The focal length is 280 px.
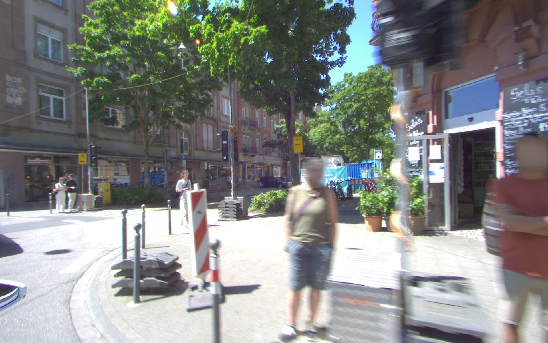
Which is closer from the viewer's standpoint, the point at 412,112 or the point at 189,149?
the point at 412,112

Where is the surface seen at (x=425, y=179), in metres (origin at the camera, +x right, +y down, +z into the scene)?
(3.43, 0.05, 6.35)

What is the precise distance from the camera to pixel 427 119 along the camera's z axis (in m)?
6.48

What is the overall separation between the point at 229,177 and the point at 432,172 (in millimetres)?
26016

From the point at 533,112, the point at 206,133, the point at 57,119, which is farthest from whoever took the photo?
the point at 206,133

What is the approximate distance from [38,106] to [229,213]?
49.4ft

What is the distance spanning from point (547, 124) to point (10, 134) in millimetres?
22060

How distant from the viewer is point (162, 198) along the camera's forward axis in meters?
17.7

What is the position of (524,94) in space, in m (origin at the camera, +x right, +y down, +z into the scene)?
(4.08, -1.29, 4.58)

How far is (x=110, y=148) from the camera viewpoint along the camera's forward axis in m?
20.8

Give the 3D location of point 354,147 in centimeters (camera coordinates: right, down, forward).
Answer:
(1075, -379, 3734)

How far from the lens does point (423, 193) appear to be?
21.4 ft

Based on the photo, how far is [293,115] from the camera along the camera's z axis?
42.5 feet

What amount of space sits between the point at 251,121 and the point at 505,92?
35.6 meters

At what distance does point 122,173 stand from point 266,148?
18.3 m

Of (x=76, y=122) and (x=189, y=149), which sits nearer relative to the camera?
(x=76, y=122)

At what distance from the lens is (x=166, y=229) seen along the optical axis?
8882 millimetres

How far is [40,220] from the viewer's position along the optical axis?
10.4 meters

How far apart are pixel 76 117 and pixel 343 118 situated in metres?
26.5

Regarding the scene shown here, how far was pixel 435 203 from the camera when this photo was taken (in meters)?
6.42

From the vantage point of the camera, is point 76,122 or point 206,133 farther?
point 206,133

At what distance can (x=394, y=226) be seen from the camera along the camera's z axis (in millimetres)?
6518

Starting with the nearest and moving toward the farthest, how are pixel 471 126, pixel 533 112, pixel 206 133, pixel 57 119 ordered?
pixel 533 112, pixel 471 126, pixel 57 119, pixel 206 133
